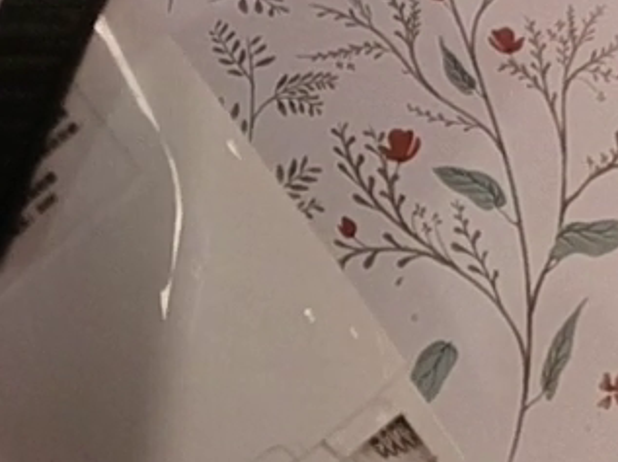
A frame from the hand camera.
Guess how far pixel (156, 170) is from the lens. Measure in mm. 77mm
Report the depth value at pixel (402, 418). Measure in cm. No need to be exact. 9cm
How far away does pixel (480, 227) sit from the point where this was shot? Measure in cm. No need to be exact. 20cm
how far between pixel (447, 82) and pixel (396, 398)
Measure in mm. 151mm
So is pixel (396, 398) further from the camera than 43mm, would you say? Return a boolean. true
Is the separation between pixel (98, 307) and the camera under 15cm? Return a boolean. true
